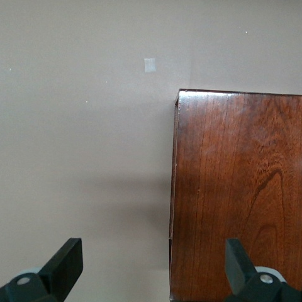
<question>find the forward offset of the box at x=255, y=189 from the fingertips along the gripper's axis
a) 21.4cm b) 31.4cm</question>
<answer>a</answer>
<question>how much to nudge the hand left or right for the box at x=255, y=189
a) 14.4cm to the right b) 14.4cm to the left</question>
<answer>a</answer>
